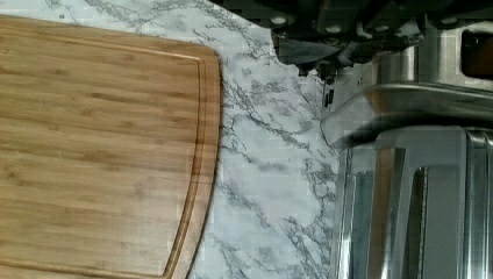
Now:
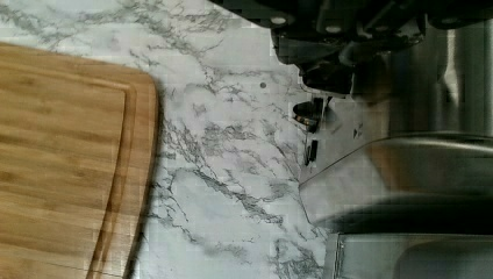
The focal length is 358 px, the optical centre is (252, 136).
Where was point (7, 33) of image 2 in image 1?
[103, 20]
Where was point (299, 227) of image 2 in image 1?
[320, 150]
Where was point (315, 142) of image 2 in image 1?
[332, 91]
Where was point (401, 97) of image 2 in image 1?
[383, 63]
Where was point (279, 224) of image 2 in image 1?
[307, 149]
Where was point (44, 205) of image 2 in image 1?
[155, 141]
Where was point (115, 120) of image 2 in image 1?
[193, 83]
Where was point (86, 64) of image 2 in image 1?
[168, 44]
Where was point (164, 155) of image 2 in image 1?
[225, 105]
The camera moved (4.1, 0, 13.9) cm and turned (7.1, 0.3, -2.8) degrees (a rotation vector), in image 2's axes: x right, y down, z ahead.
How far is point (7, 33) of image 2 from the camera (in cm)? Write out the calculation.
Same point in image 1: (103, 20)
Lens distortion: small
With the camera's turn undone = (103, 20) rotated by (-7.1, -0.3, 2.8) degrees = (110, 60)
Parallax in x = 110 - 7 = 103 px
Pixels from centre = 110 - 252 = -142 px
Depth = (focal length * move right - pixels from centre * move ahead) / parallax = (358 * 4.1 - (-142) * 13.9) / 103 = (1467.8 - (-1973.8)) / 103 = 3441.6 / 103 = 33.4 cm
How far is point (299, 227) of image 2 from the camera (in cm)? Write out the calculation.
Same point in image 1: (320, 150)
Lens distortion: small
With the camera's turn undone = (320, 150) rotated by (-7.1, -0.3, 2.8) degrees = (317, 198)
Parallax in y = 198 - 227 = -29 px
Pixels from centre = 198 - 136 = 62 px
Depth = (focal length * move down - pixels from centre * move ahead) / parallax = (358 * 0 - 62 * 13.9) / (-29) = (0 - 861.8) / (-29) = -861.8 / (-29) = 29.7 cm
